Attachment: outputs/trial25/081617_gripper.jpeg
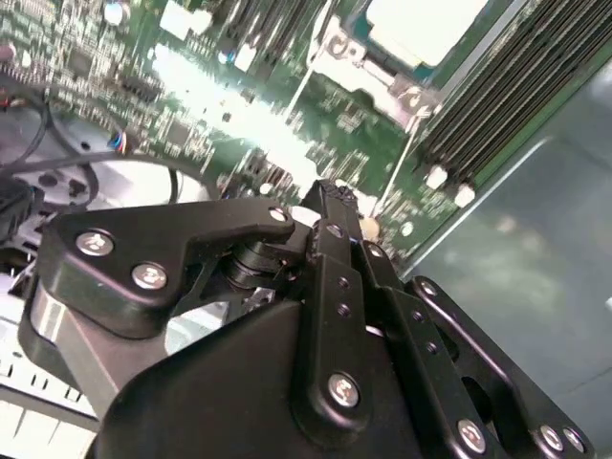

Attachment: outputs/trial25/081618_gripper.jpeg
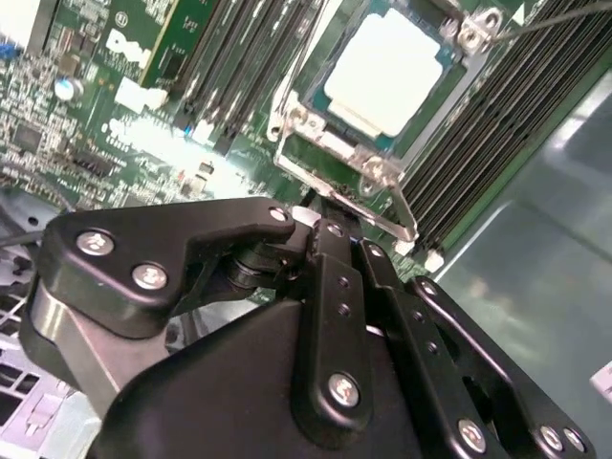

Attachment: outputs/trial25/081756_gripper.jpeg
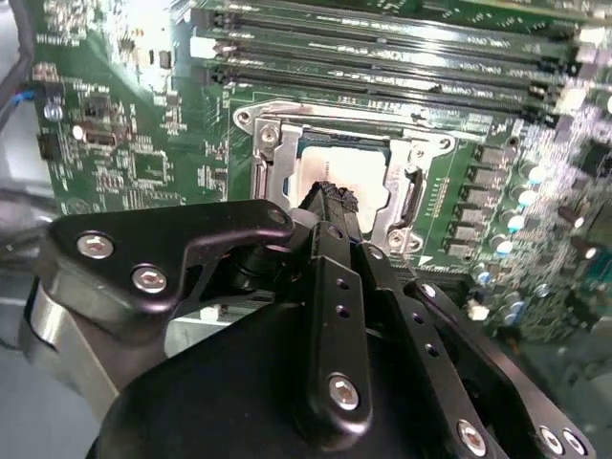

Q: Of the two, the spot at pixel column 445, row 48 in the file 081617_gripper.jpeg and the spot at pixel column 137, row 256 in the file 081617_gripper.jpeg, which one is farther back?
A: The spot at pixel column 445, row 48 in the file 081617_gripper.jpeg
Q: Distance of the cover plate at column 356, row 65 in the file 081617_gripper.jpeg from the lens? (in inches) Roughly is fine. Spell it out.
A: Seven inches
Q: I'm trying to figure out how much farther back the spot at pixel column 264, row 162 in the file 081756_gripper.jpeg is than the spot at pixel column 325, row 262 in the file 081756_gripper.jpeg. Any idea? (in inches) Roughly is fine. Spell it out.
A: Three inches
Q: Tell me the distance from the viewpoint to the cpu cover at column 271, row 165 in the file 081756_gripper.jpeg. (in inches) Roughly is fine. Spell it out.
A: Seven inches
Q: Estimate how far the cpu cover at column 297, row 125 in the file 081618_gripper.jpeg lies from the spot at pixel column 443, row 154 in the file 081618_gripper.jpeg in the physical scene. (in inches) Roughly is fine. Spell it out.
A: Three inches
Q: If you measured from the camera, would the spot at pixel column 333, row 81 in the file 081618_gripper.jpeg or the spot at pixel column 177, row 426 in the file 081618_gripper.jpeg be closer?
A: The spot at pixel column 177, row 426 in the file 081618_gripper.jpeg
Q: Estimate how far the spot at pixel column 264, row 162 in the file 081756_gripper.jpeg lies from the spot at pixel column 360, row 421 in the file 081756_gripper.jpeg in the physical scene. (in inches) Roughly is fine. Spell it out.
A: Five inches
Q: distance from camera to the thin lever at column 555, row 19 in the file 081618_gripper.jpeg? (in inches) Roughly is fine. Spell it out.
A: Six inches
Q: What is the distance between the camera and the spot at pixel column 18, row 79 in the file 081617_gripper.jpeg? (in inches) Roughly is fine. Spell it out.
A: Eight inches
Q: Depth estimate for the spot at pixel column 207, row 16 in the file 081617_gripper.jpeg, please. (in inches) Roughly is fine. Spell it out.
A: Six inches
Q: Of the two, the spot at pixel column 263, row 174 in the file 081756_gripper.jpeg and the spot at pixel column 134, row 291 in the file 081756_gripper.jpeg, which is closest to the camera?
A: The spot at pixel column 134, row 291 in the file 081756_gripper.jpeg
